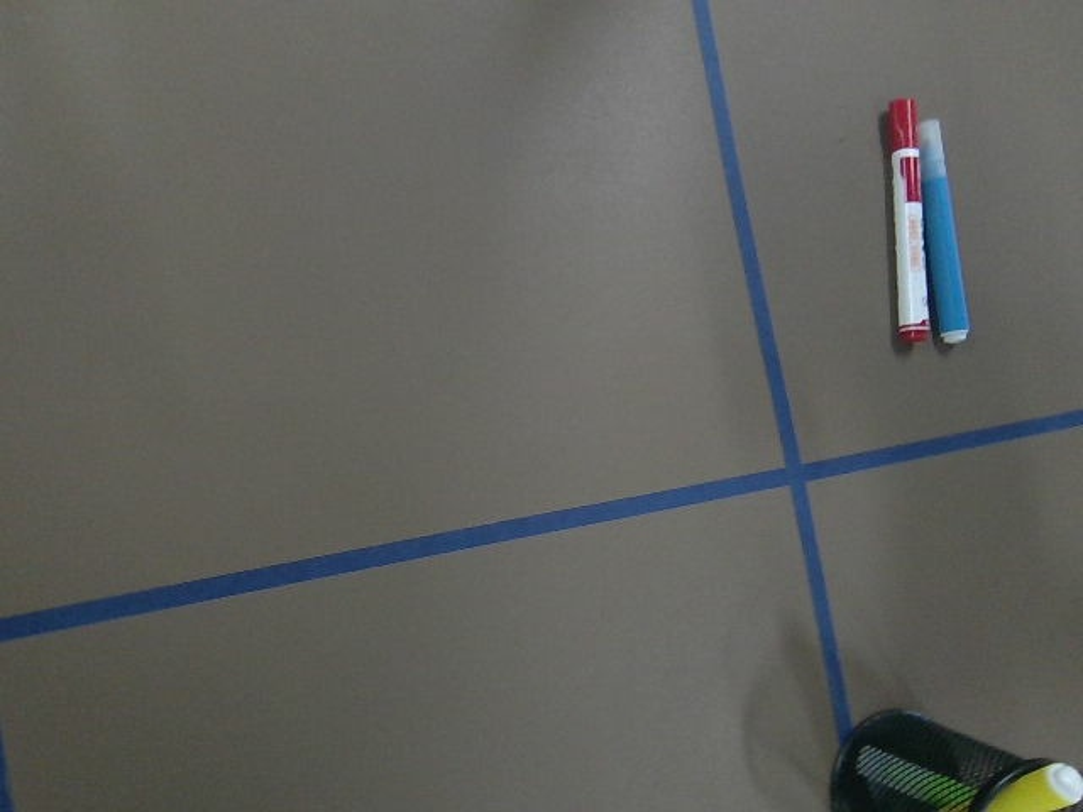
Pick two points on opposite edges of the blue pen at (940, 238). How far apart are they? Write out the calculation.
True size ~ 13.2 cm
Edge pixels: (924, 122), (955, 342)
Size in pixels = sqrt((955 - 924)**2 + (342 - 122)**2) = 222 px
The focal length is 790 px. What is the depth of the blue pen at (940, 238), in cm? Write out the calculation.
Distance = focal length * true size / size in pixels = 790 * 13.2 / 222 = 47.0 cm
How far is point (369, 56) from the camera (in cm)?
39.5
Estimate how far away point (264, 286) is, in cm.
37.3
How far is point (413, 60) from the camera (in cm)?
40.0
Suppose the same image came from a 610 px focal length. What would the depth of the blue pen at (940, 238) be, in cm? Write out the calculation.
Distance = focal length * true size / size in pixels = 610 * 13.2 / 222 = 36.3 cm
